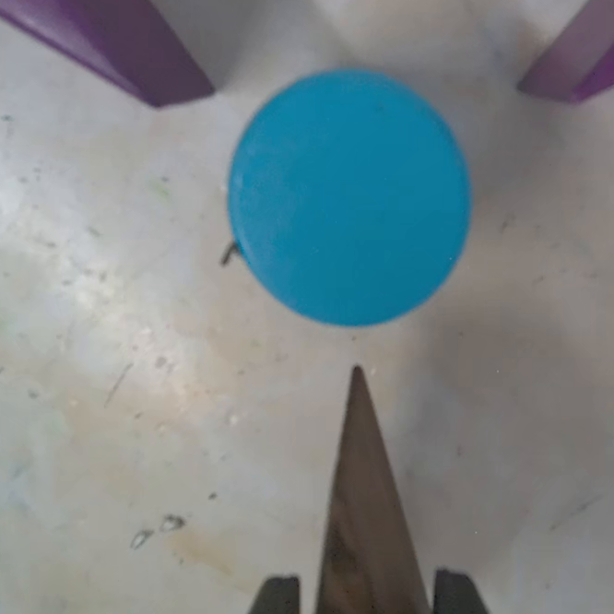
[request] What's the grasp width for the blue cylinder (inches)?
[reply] 1.1
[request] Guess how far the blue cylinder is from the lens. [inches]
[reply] 2.9
